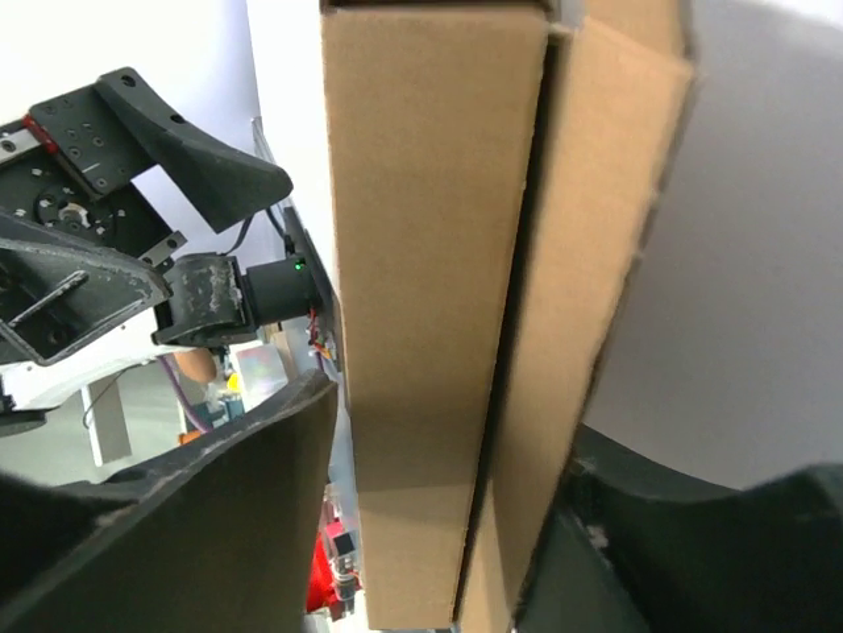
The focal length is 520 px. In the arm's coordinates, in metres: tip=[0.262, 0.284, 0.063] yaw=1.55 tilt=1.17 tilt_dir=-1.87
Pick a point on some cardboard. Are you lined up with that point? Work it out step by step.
Cardboard: pixel (625, 69)
Spot straight below the gripper: (558, 334)
Gap right in the picture ≈ 0.062 m
Gap up in the picture ≈ 0.092 m
Picture right, in the arm's axes = (cos(yaw), sin(yaw)) = (cos(1.55), sin(1.55)) = (0.021, 1.000)
Picture up, in the arm's axes = (-sin(yaw), cos(yaw)) = (-1.000, 0.021)
Move = gap right × picture right + gap up × picture up = 0.062 × (0.021, 1.000) + 0.092 × (-1.000, 0.021) = (-0.091, 0.064) m
Goal = tip + move = (0.262, 0.284) + (-0.091, 0.064) = (0.171, 0.348) m
Distance to move = √((-0.091)² + 0.064²) = 0.111 m
Lined up (within 0.02 m)? 0.111 ≥ 0.02, so no
